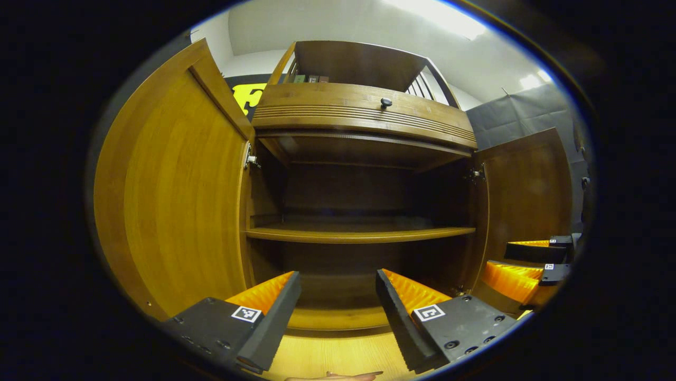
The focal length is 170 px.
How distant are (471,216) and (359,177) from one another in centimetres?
44.7

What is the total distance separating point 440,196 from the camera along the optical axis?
0.505 metres

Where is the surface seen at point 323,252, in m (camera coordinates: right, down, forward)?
(-0.048, 0.275, 0.657)

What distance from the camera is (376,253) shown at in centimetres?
65.0

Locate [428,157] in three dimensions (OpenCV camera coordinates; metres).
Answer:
(0.271, -0.120, 0.429)

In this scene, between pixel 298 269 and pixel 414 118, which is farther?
pixel 298 269

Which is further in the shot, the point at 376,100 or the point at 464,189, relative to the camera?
the point at 464,189

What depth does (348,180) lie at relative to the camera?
666mm

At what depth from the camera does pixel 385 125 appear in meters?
0.316

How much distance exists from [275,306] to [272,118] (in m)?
0.352

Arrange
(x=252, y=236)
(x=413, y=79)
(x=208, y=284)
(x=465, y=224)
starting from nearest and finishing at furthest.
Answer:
(x=208, y=284) → (x=252, y=236) → (x=465, y=224) → (x=413, y=79)

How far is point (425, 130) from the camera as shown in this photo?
323 mm

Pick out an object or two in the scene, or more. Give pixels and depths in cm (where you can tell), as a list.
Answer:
- wooden shoe cabinet (364,114): 31.7 cm
- single wooden shelf (359,233)
- black knob (385,102): 30.4 cm

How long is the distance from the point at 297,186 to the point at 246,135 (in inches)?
16.40

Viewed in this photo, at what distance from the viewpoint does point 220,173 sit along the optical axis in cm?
19.4

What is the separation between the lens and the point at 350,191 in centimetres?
66.3

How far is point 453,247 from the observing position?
0.407 meters

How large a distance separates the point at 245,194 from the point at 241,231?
0.259ft
